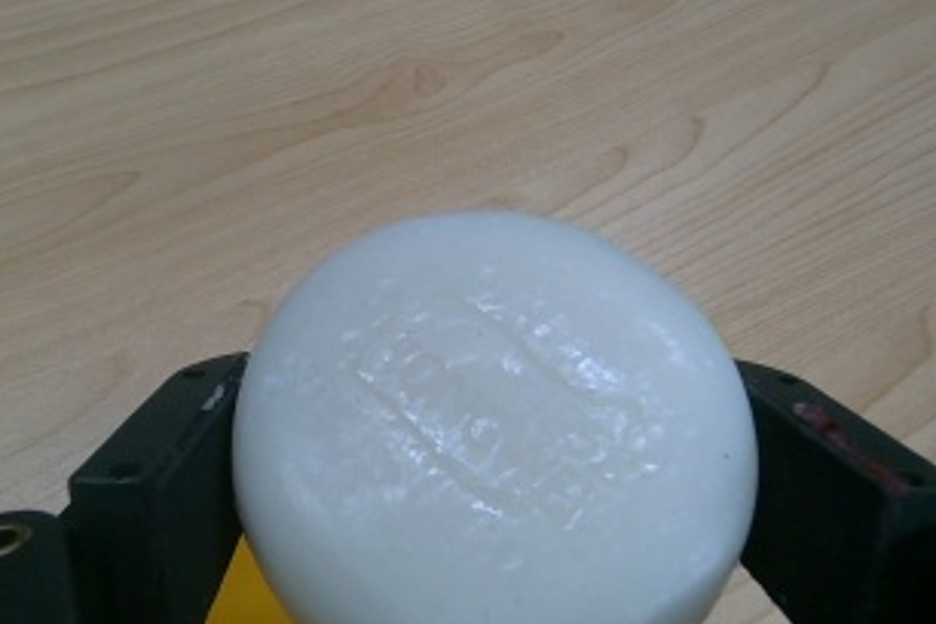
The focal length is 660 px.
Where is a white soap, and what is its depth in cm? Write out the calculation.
Position in the image: (497, 432)
Edges: (275, 319), (708, 607)
Size in pixels = √((708 − 275)² + (607 − 319)²) = 520 px
Actual size ≈ 6.0 cm
Depth = focal length × actual size ÷ size in pixels = 660 × 6.0 ÷ 520 = 7.6 cm
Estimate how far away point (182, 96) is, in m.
0.23
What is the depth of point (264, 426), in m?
0.08
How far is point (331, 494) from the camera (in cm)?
7.3
